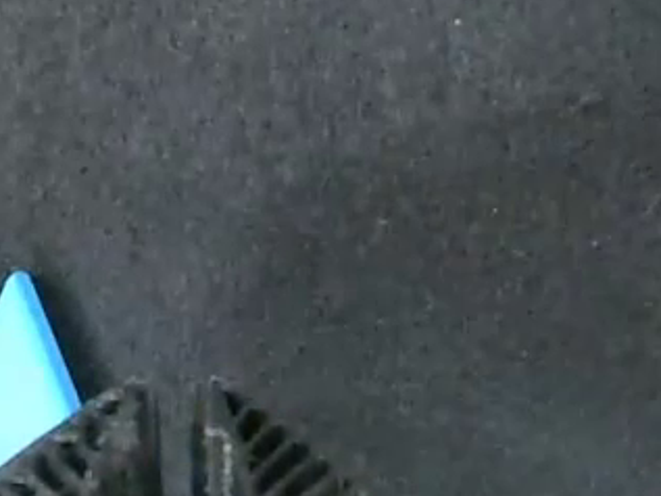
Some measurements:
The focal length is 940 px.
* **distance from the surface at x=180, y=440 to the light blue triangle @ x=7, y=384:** 28 millimeters
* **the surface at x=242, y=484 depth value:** 106 millimeters
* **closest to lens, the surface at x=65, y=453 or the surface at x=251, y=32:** The surface at x=65, y=453
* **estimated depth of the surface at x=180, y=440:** 145 millimeters
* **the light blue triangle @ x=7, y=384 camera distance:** 135 millimeters
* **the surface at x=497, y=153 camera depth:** 145 millimeters
